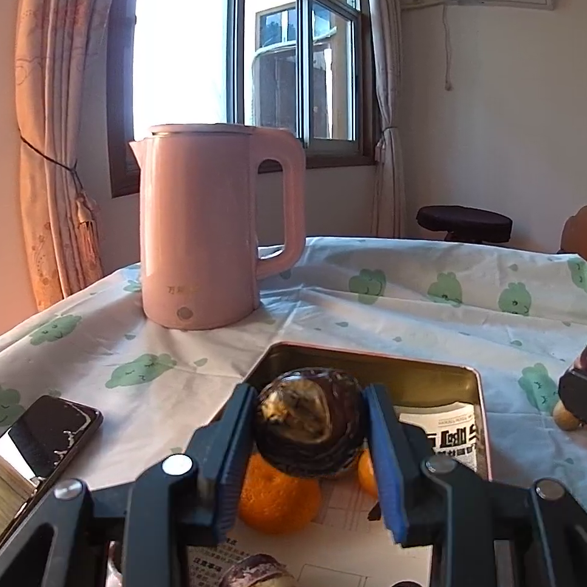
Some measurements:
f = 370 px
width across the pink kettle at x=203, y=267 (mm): 179
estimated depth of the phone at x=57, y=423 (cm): 22.0
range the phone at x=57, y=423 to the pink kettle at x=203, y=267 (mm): 210
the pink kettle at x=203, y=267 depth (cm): 36.8
